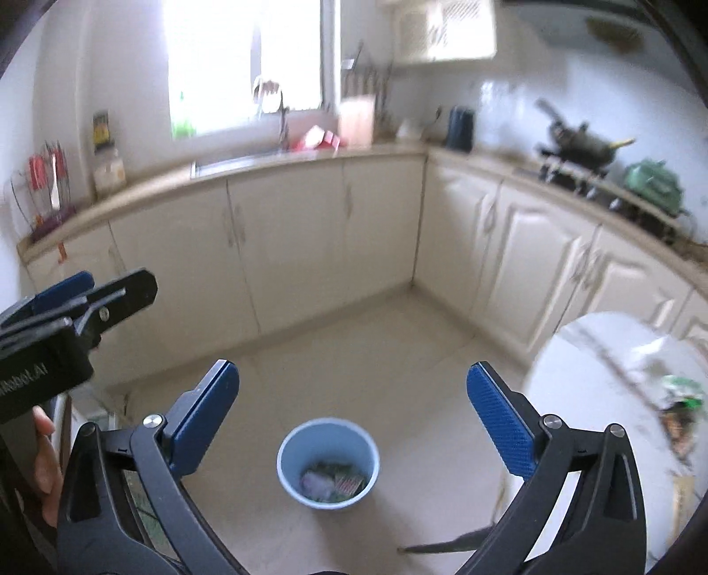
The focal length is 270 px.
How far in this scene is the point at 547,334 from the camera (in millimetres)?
875

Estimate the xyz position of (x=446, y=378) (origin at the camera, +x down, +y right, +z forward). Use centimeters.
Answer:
(41.5, 41.0, 107.9)

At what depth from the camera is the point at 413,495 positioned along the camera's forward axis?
0.670 m

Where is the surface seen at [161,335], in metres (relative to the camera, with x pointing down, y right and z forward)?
(0.217, -0.789, 0.922)

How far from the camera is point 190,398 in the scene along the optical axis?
7.4 centimetres

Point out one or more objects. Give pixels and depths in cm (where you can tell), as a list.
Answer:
- round white table (575, 376): 22.2 cm
- green-printed wrapper (679, 389)
- blue bin (328, 462): 72.1 cm
- kitchen floor (354, 354): 122.1 cm

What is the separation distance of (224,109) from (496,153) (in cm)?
159.8

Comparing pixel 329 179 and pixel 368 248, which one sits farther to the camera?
pixel 368 248

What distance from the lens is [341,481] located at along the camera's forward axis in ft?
2.215

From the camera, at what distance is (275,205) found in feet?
3.177

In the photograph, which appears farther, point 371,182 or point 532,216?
point 371,182

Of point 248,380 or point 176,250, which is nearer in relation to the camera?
point 176,250

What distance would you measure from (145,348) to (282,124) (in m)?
1.318

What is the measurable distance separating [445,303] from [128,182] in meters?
1.838

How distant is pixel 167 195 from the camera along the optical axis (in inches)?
28.41

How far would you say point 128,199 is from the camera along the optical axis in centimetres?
67.6

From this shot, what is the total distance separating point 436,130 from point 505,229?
106.5cm

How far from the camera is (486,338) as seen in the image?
1.225 metres
